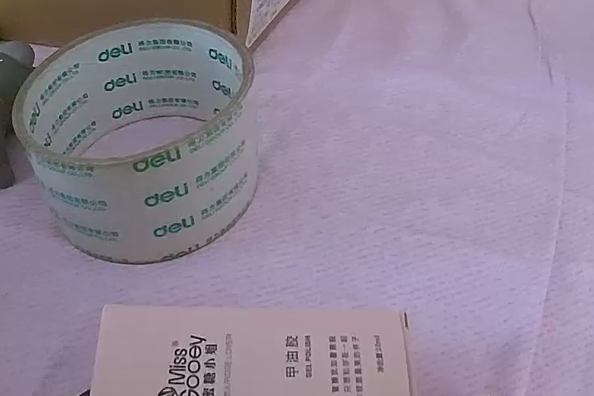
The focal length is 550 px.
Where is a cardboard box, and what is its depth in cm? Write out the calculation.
Location: (287, 393)
Endpoints: (91, 388), (413, 395)
Span in the image = sqrt((413 - 91)^2 + (395 - 388)^2) = 322 px
Physical span: about 7.3 cm
Depth = focal length * physical span / span in the image = 550 * 7.3 / 322 = 12.5 cm
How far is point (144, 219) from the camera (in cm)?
16.3
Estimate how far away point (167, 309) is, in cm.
12.9
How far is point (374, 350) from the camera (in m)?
0.124
